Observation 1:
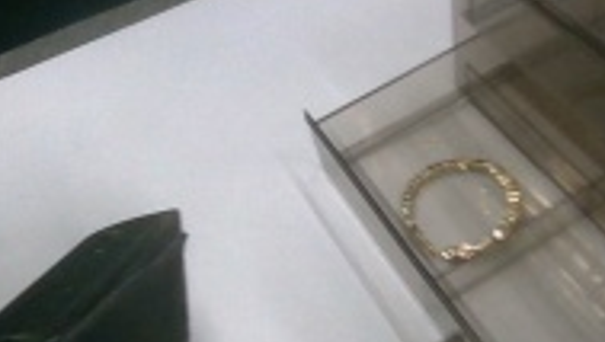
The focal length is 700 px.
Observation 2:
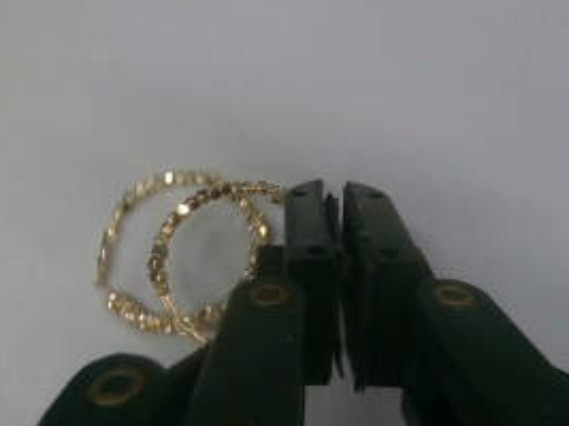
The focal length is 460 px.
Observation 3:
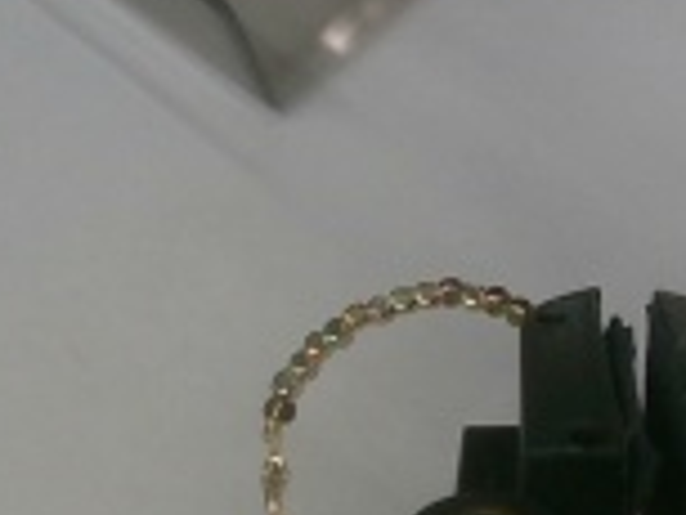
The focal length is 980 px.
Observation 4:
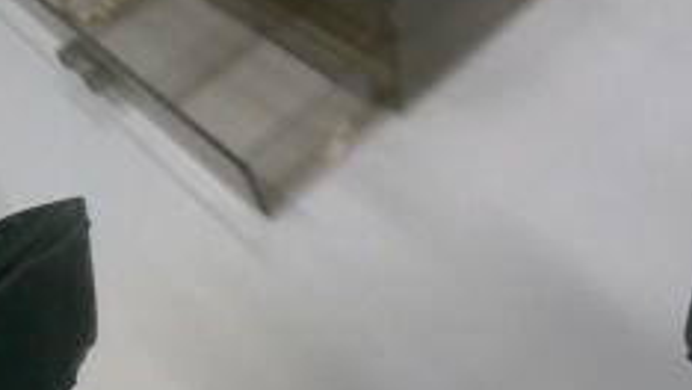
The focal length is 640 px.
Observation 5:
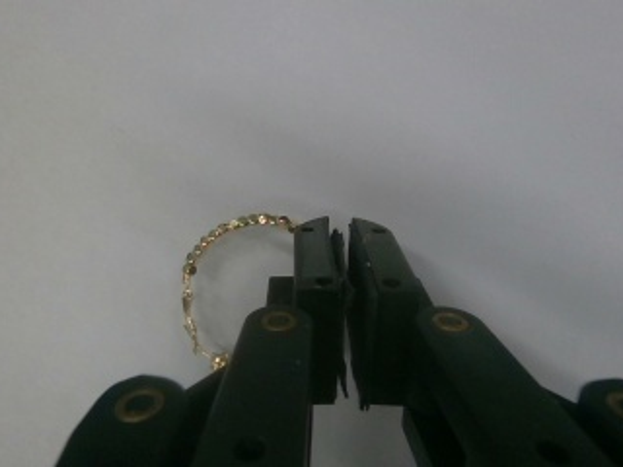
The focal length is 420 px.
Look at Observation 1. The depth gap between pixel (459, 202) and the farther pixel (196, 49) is 8.7cm.
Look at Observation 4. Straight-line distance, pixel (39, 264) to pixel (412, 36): 18.9cm.
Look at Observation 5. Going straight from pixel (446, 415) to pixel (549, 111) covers 12.2cm.
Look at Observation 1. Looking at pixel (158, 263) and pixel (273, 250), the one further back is pixel (273, 250).
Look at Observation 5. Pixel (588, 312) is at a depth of 11.8cm.
